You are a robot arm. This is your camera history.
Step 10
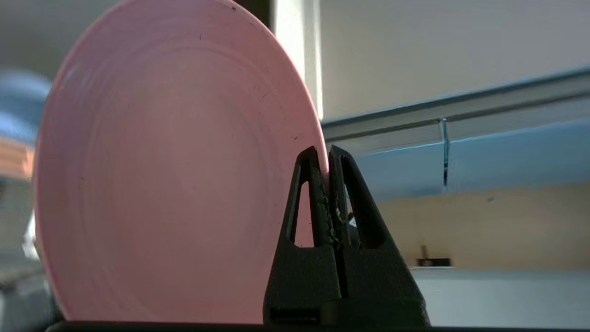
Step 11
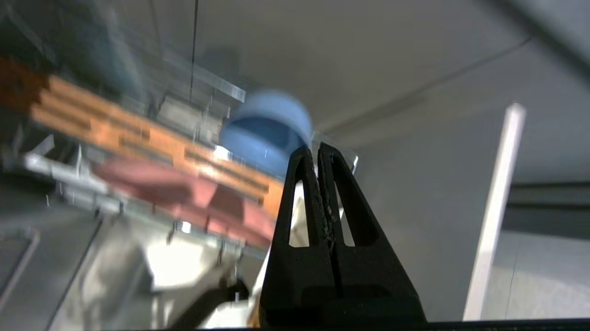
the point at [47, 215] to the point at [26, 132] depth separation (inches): 4
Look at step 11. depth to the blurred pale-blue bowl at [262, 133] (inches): 16
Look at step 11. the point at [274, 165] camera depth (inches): 16
